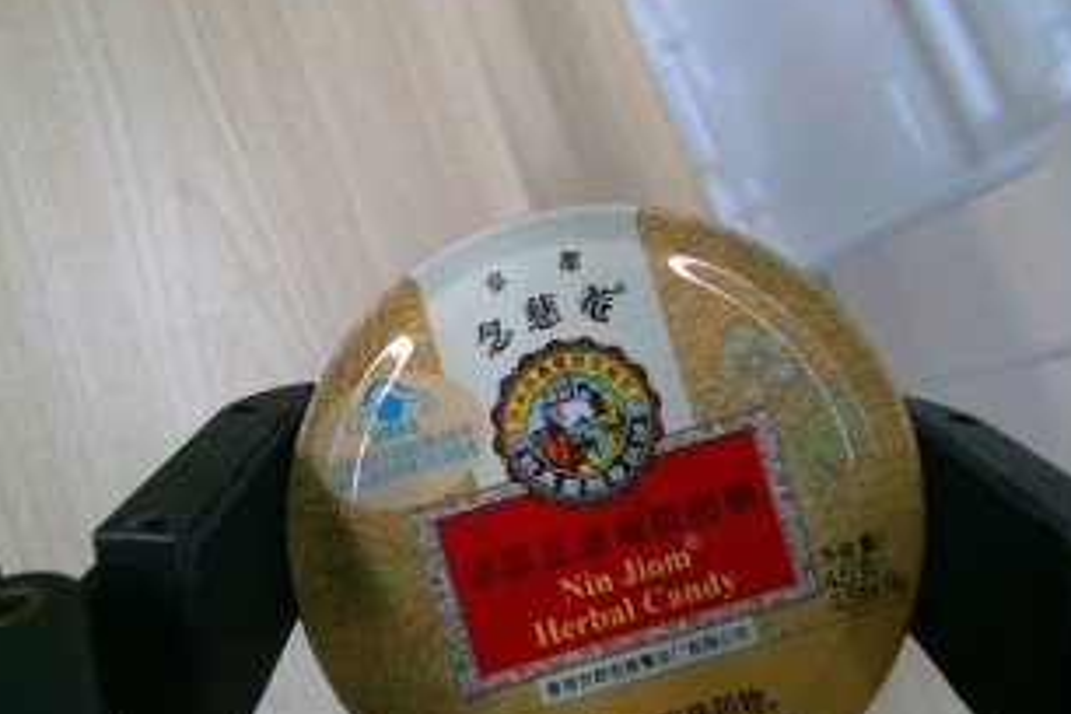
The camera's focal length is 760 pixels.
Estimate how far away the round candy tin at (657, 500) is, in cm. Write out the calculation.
Actual span ≈ 6.6 cm
Opposite edges: (292, 500), (918, 500)
Span in pixels = 918 - 292 = 626 px
Depth = focal length · actual span / span in pixels = 760 · 6.6 / 626 = 8.0 cm
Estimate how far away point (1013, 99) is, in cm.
9.6
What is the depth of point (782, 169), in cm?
12.9
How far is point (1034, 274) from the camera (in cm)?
18.8
